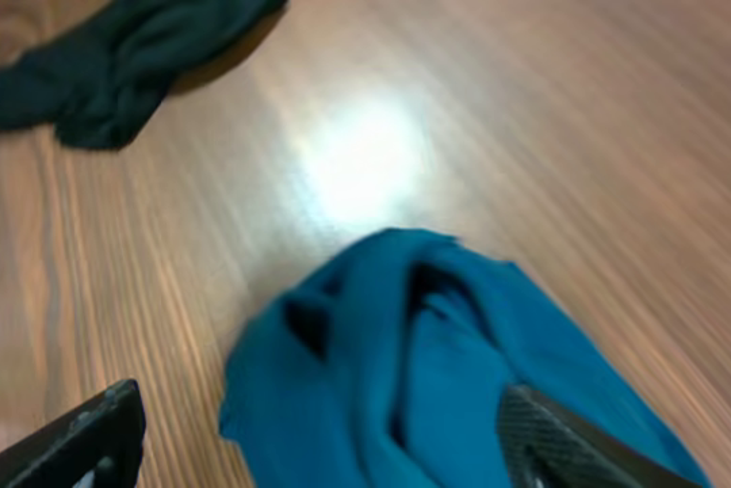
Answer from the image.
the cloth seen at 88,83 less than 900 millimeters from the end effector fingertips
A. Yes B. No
A. Yes
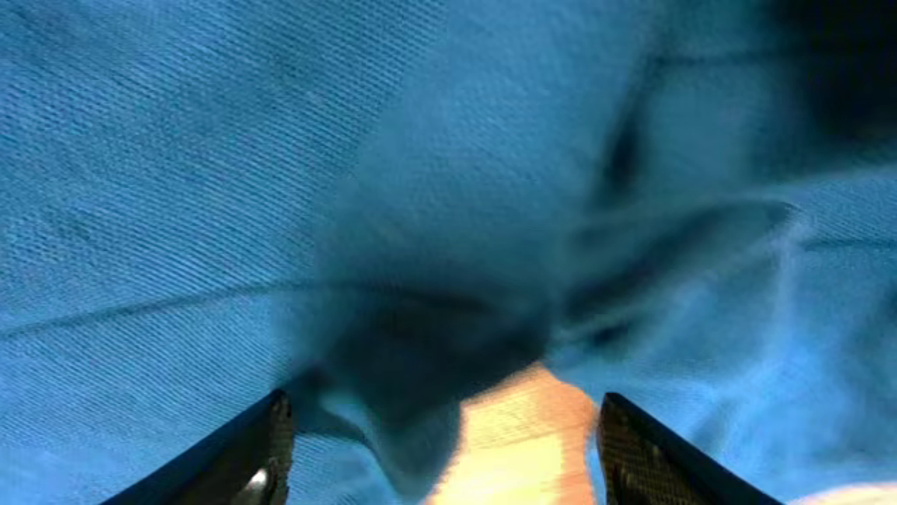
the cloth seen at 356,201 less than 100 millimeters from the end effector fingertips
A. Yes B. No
A. Yes
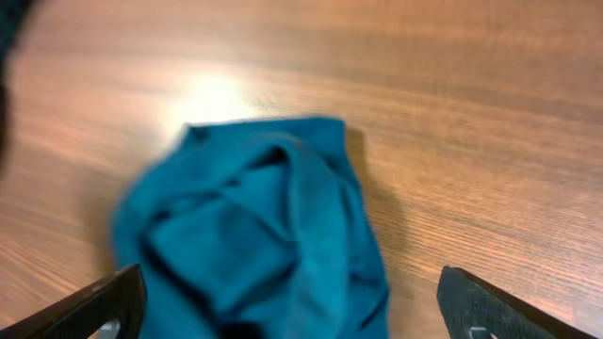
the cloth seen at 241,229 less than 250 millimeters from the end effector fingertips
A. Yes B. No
A. Yes
